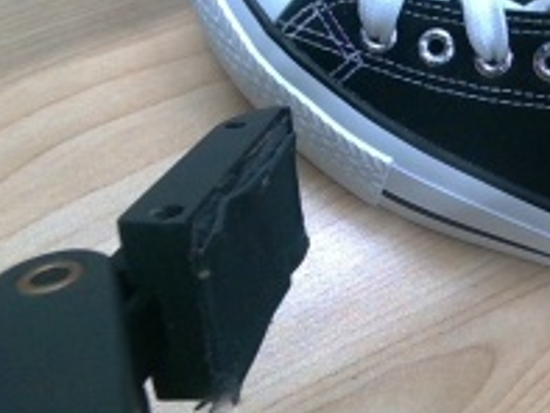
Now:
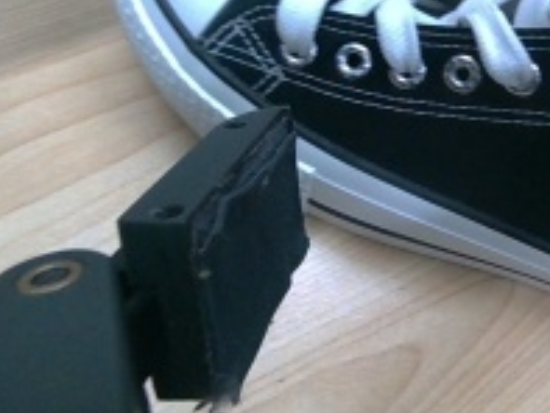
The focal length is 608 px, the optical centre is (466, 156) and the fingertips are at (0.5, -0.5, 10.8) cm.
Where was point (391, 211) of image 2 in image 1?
[468, 204]
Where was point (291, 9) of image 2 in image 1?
out of view
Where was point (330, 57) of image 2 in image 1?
[412, 43]
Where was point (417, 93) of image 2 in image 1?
[503, 82]
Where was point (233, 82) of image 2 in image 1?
[310, 67]
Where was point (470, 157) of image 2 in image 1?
out of view
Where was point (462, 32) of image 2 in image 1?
out of view
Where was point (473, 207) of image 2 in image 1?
out of view
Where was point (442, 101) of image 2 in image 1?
[529, 90]
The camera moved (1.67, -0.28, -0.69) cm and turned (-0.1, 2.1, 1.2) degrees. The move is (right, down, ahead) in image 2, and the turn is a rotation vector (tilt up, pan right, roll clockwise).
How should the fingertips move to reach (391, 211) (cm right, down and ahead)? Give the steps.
In image 1: (468, 204)
Lens distortion: small
With the camera's turn undone = (468, 204) rotated by (0.1, -2.1, -1.2) degrees = (447, 203)
Disparity in x = 447 - 391 = 56 px
Pixels from centre = 447 - 466 = -19 px
Depth = (focal length * move right - pixels from centre * move ahead) / disparity = (608 * 1.67 - (-19) * (-0.69)) / 56 = (1015.36 - 13.11) / 56 = 1002.25 / 56 = 17.9 cm
Right of the camera = (x - centre x) * depth / focal length = (391 - 466) * 17.9 / 608 = -2.2 cm
Down from the camera = (y - centre y) * depth / focal length = (211 - 156) * 17.9 / 608 = 1.6 cm
Offset = (right, down, depth) - fingertips = (-2.2, 1.6, 17.9) - (0.5, -0.5, 10.8) = (-2.7, 2.1, 7.1) cm
Between the fingers? no
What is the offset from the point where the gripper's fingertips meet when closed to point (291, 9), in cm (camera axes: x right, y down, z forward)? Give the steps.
In image 1: out of view, so can't triangulate
Estimated depth: about 16.3 cm
Right of the camera = (x - centre x) * depth / focal length = (291 - 466) * 16.3 / 608 = -4.7 cm
Down from the camera = (y - centre y) * depth / focal length = (9 - 156) * 16.3 / 608 = -3.9 cm
Offset = (right, down, depth) - fingertips = (-4.7, -3.9, 16.3) - (0.5, -0.5, 10.8) = (-5.2, -3.4, 5.5) cm
Between the fingers? no
